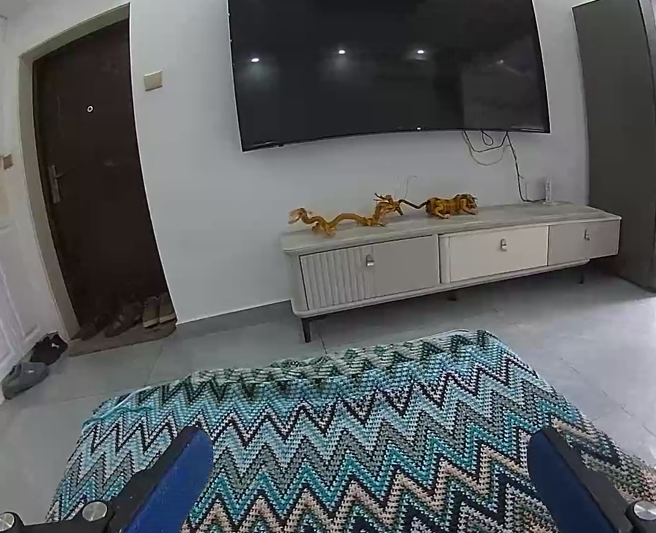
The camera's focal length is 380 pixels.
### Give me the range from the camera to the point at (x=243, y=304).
5.9 feet.

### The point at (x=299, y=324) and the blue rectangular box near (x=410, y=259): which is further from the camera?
I can't find the blue rectangular box in this picture.

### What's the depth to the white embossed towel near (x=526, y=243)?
I'd need a view that shows the white embossed towel, and this one doesn't.

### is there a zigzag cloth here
Yes.

